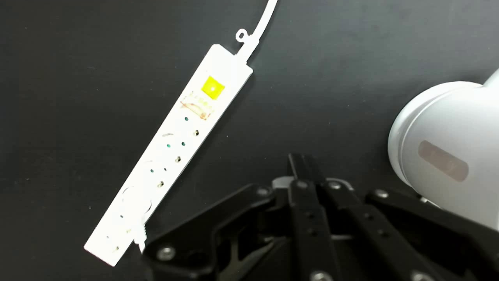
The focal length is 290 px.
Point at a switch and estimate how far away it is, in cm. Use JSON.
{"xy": [213, 88], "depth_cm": 31.2}
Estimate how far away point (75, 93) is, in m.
0.363
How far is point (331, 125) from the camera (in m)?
0.349
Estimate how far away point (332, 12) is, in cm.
31.2
